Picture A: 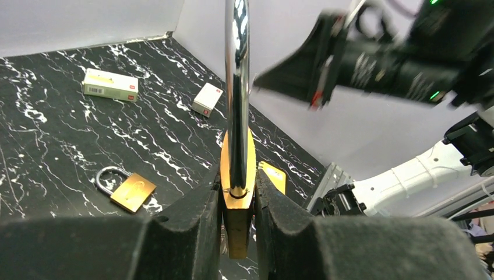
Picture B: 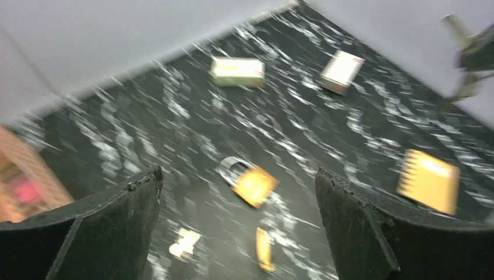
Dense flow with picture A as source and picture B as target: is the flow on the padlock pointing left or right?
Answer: Right.
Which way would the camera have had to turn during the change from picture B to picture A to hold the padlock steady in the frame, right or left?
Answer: Left.
